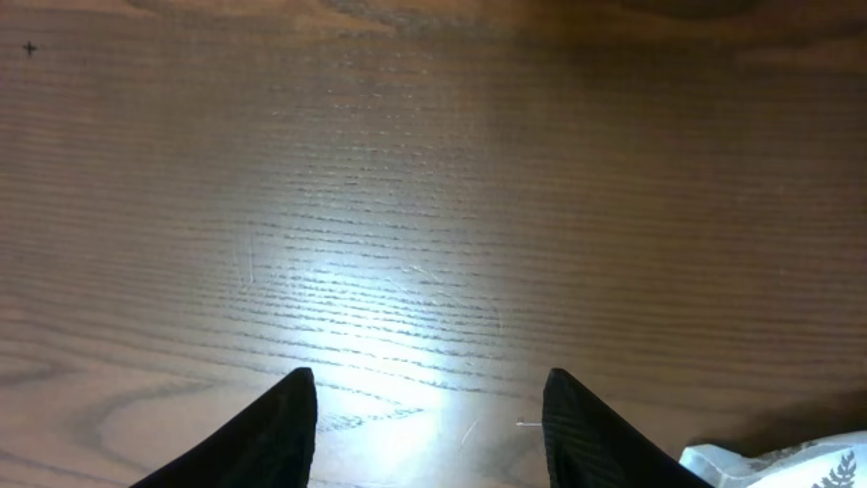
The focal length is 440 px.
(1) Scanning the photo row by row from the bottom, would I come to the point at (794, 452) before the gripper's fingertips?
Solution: Yes
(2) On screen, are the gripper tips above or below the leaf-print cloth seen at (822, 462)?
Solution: Above
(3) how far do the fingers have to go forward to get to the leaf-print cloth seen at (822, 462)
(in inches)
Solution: Approx. 2.8 inches
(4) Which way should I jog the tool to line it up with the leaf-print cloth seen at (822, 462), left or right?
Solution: Right
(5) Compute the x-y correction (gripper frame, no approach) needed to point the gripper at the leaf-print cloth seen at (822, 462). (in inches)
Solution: Right 7.2 inches, down 4.2 inches
